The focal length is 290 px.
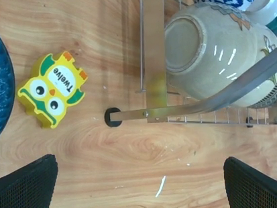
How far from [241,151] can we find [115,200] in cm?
34.5

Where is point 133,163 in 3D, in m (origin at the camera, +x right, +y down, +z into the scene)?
(-0.006, 0.076, 0.366)

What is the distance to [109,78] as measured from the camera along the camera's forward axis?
35.0cm

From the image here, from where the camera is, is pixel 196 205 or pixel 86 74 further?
pixel 196 205

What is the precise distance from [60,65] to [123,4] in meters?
0.142

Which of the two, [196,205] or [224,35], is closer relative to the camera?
[224,35]

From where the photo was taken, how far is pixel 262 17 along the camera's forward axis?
0.445 metres

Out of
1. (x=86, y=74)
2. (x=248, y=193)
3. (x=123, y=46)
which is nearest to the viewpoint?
(x=248, y=193)

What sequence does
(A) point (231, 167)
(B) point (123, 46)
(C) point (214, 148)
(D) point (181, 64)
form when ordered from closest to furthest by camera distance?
(A) point (231, 167) → (D) point (181, 64) → (B) point (123, 46) → (C) point (214, 148)

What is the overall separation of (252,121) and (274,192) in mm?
557

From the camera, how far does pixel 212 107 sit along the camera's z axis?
0.806ft

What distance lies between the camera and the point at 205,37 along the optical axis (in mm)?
285

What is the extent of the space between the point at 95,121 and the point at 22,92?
3.80 inches

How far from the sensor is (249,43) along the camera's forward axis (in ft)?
0.973

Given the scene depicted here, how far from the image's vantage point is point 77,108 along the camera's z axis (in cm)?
31.4

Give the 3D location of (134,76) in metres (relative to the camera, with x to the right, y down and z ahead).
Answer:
(-0.005, -0.035, 0.381)

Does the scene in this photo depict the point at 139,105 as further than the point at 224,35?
Yes

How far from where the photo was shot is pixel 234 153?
1.837 feet

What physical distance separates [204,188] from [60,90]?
308mm

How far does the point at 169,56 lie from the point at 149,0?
0.225ft

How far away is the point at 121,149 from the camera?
1.154ft

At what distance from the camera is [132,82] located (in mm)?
377

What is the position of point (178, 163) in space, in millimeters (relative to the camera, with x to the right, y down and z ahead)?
(60, 90, 432)
